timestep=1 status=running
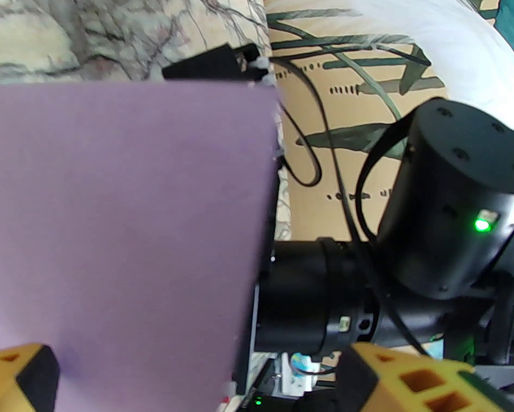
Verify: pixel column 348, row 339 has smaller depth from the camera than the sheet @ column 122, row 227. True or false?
False.
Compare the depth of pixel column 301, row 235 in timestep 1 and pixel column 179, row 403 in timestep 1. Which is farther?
pixel column 301, row 235 in timestep 1
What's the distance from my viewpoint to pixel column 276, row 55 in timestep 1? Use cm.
61.8
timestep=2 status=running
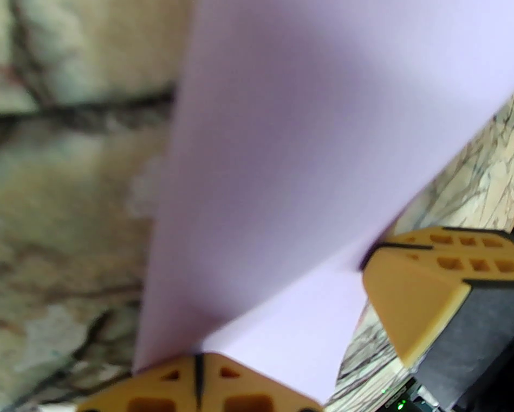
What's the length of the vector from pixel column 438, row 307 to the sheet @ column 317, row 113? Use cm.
6.9
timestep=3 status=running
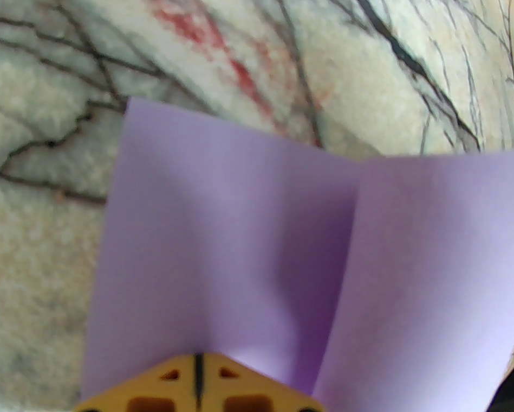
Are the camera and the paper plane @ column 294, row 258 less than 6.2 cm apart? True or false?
False.
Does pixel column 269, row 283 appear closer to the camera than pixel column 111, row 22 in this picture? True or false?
False.
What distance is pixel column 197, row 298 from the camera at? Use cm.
8.5
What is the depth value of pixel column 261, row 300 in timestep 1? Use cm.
14.9
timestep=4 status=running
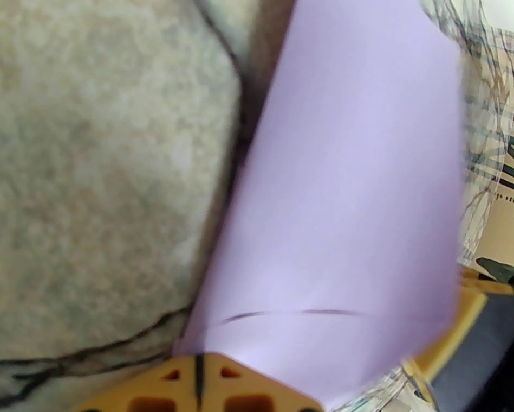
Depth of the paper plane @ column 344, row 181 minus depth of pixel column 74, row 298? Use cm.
3.2
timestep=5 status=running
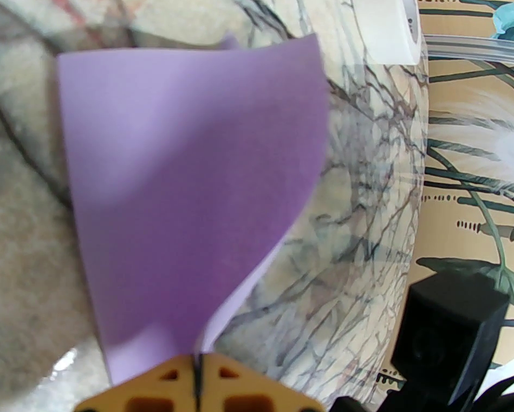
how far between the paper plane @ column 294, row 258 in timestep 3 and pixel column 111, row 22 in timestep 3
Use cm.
7.3
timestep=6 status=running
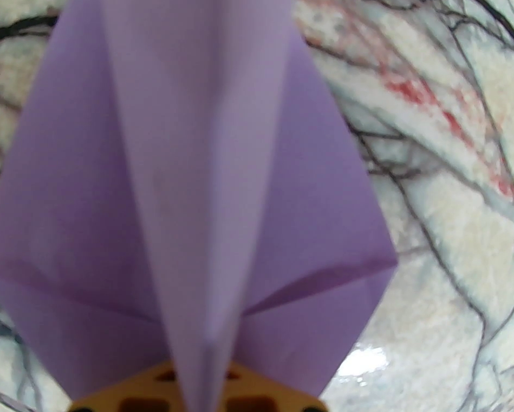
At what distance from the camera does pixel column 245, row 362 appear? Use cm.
8.6
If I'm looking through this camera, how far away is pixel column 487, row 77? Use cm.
9.3
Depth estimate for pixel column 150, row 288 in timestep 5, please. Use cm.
9.4
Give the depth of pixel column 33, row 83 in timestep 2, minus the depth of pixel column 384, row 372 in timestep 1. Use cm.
-3.3
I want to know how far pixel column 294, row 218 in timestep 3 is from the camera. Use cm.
9.4
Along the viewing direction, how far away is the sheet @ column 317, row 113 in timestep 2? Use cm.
8.0
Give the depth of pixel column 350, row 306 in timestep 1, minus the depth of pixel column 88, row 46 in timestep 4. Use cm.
10.3
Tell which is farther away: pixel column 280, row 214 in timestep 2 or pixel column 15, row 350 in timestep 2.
pixel column 280, row 214 in timestep 2
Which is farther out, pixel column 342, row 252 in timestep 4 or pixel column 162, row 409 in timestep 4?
pixel column 342, row 252 in timestep 4
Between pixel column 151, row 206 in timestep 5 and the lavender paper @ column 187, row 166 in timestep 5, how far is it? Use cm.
1.6
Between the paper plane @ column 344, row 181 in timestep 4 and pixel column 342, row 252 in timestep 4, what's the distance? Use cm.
2.1
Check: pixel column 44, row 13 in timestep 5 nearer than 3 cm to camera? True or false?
False.
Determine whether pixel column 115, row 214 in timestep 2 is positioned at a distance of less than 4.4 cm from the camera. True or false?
False.
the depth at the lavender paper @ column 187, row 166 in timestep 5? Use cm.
9.9
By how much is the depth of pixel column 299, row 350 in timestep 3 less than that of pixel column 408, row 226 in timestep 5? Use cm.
41.6
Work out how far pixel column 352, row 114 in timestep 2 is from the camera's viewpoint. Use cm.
8.7
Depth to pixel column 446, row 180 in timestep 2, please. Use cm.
15.1
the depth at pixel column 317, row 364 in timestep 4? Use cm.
10.9
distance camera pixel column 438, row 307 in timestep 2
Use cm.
9.7
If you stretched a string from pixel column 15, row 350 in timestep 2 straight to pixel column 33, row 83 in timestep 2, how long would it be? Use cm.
5.5
